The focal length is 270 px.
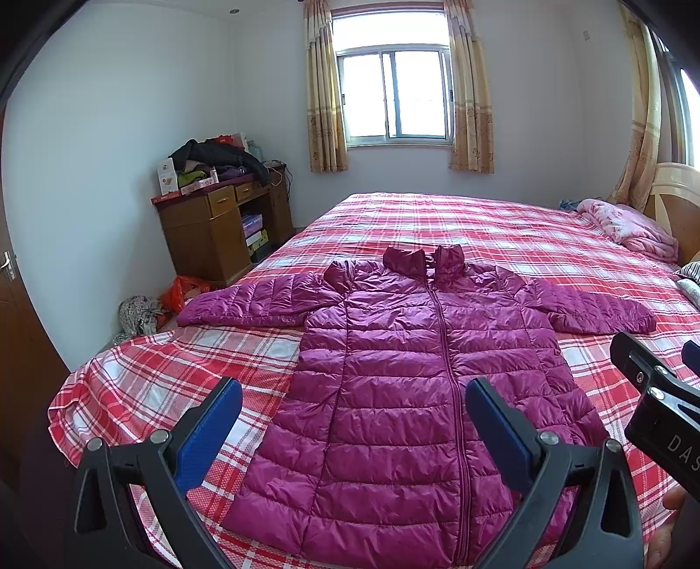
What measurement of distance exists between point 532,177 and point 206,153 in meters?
2.623

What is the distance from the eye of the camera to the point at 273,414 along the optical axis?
12.50 inches

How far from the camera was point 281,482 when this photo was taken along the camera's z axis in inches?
9.16

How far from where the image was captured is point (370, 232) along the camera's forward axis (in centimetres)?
86.6

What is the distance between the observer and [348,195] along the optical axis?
234.2cm

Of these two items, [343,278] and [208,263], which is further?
[208,263]

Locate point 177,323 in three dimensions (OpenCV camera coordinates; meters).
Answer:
(-0.369, 0.045, 0.485)

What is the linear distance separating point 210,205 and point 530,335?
1.764 m

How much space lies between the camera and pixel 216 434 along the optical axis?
0.084 meters

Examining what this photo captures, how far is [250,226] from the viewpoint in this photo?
6.517ft

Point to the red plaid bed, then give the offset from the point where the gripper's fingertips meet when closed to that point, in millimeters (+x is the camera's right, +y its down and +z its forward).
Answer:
(481,228), offset (473, -305, 752)

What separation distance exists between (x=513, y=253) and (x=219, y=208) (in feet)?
5.516

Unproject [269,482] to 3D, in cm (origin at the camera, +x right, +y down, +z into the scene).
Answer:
(-8.8, 19.1, 23.0)

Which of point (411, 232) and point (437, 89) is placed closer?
point (411, 232)

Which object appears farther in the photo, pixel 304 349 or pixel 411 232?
pixel 411 232

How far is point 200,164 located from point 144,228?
2.038 feet

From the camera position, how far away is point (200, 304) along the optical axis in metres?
0.496

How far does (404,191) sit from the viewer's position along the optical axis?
2.206 m
